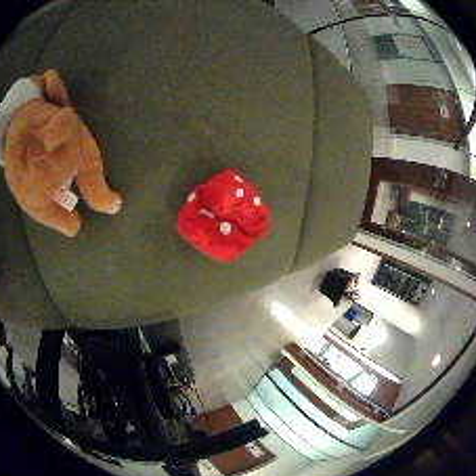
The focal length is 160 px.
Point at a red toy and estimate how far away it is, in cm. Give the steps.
Position in the image: (225, 214)
Opposite edges: (194, 246), (253, 187)
Size in the image = √((253 - 194)² + (246 - 187)²) = 83 px
Real size ≈ 10.4 cm
Depth = focal length · real size / size in the image = 160 · 10.4 / 83 = 20.0 cm
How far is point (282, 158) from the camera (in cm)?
28.7
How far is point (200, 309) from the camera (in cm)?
29.6
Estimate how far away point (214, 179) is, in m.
0.179
